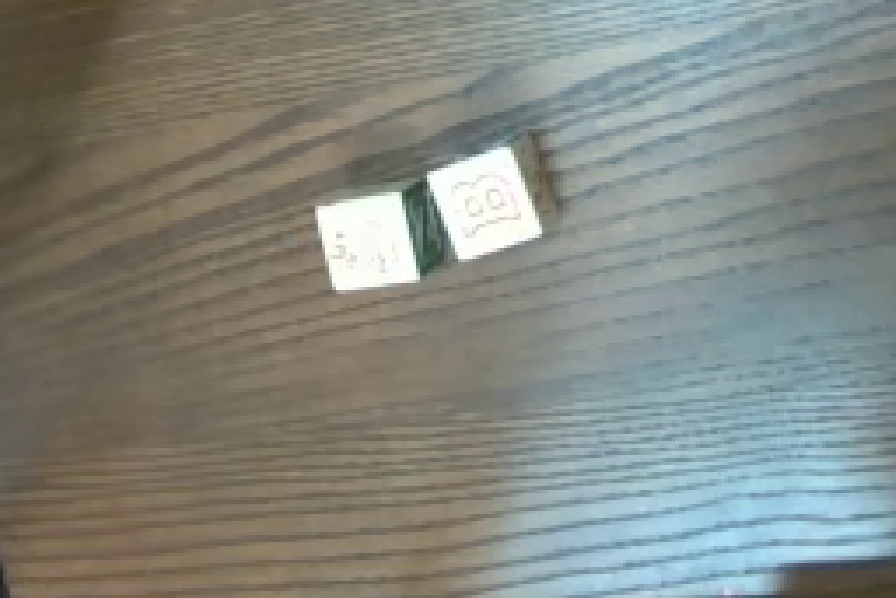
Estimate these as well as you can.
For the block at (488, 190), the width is 3.5 cm.
